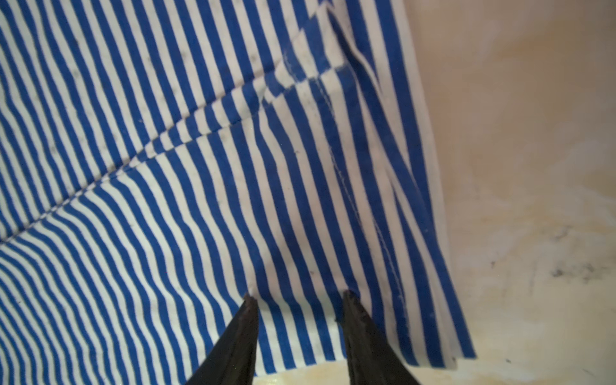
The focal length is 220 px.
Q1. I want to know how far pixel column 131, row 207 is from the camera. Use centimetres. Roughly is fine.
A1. 11

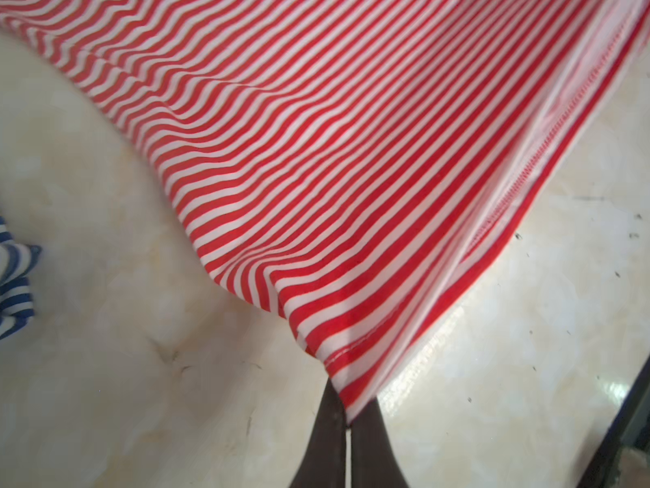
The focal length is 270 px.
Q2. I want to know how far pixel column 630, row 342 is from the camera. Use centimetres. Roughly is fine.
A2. 17

